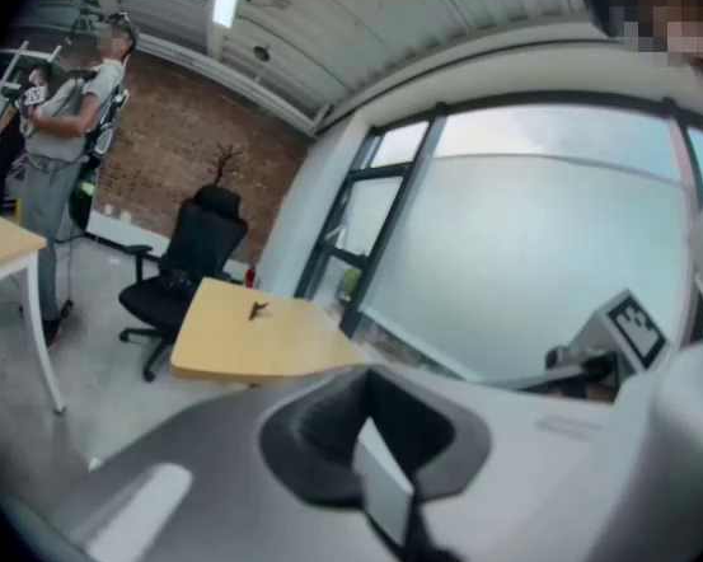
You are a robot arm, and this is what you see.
Query: For my depth test, please say which of pixel column 263, row 179 and pixel column 469, row 350 is the farther object.
Result: pixel column 263, row 179
Query: Pixel column 354, row 140 and pixel column 263, row 179: distance in m?
Result: 1.46
Query: depth check: pixel column 281, row 139 vs pixel column 354, row 140, which is farther
Result: pixel column 281, row 139
Query: Looking at this photo, what's the depth of pixel column 449, row 206 in m?
Result: 1.08
Query: which is nearer, pixel column 361, row 179 or pixel column 511, row 220
Result: pixel column 511, row 220
